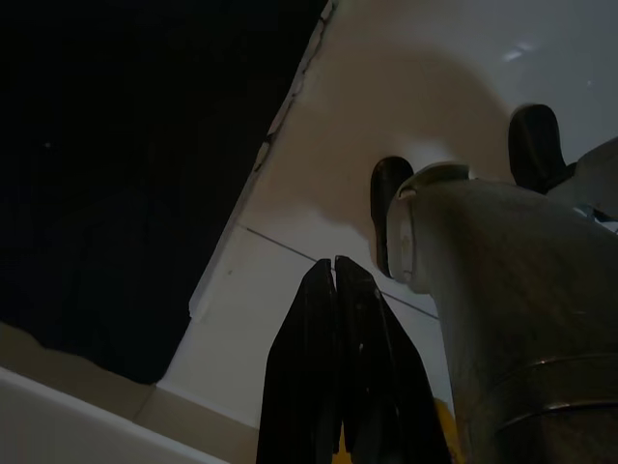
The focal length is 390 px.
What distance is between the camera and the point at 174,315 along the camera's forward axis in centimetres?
57.4

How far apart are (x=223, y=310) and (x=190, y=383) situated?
13.4cm

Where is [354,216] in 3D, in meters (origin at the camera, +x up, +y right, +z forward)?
(0.026, 0.072, 0.608)

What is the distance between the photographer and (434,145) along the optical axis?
23.24 inches

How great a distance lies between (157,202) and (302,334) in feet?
1.630

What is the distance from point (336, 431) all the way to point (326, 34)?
1.844ft

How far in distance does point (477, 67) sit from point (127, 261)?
576mm

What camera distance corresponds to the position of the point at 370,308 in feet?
0.258

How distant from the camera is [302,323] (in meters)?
0.078

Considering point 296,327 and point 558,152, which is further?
point 558,152

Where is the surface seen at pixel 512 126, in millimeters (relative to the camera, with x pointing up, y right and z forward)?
(162, 309, 583)

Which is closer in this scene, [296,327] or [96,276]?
[296,327]

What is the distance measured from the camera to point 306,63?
21.19 inches

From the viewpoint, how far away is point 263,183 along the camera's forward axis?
57.5 centimetres

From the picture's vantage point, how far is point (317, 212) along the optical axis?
23.74 inches

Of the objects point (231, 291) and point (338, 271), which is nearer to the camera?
point (338, 271)

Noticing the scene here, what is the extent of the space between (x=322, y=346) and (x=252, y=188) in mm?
515

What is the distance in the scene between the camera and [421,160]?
0.592 meters

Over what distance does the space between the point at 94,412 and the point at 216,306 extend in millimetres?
209

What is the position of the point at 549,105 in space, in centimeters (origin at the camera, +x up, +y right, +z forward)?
(19.4, 36.8, 58.4)

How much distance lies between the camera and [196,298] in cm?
57.9
